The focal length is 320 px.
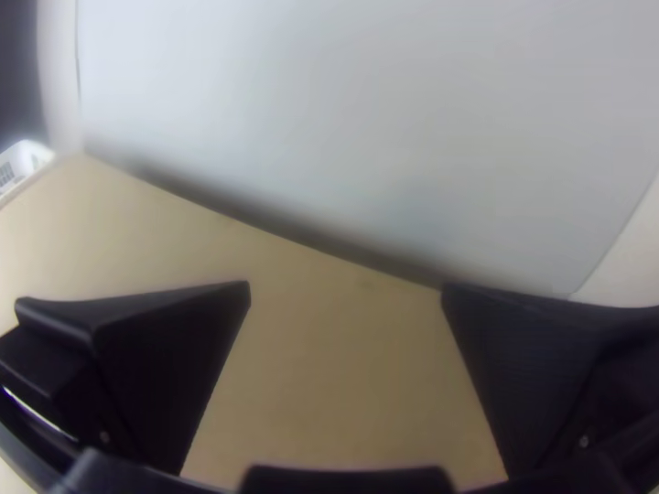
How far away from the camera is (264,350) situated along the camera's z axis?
1.396 feet

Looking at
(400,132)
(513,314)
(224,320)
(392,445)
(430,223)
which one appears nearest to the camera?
(513,314)

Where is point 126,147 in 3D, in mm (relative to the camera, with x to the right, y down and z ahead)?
(-733, -328, 913)

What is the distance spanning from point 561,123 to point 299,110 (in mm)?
551

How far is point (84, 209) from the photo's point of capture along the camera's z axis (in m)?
0.54

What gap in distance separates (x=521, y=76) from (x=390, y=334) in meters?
0.51

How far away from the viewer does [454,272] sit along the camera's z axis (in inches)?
30.37

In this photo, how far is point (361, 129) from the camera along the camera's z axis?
615 mm

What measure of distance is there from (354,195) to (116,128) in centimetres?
88.9

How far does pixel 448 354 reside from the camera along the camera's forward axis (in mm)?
462

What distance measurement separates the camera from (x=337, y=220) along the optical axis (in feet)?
2.59

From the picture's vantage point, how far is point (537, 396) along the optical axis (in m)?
0.06

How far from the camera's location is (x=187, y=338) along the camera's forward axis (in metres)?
0.07

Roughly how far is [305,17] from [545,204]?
25.33 inches

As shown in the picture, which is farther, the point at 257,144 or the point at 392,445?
the point at 257,144

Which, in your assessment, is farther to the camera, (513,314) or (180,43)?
(180,43)

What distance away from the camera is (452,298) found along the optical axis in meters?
0.10

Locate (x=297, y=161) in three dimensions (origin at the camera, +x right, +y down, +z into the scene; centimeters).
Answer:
(-7.6, -20.0, 71.9)

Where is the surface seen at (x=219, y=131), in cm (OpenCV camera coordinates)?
(-29.0, -29.2, 74.0)

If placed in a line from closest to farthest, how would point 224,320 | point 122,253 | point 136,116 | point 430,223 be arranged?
1. point 224,320
2. point 122,253
3. point 430,223
4. point 136,116

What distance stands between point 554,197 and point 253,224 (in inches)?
31.14

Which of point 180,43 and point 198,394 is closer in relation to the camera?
point 198,394

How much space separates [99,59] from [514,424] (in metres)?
1.27
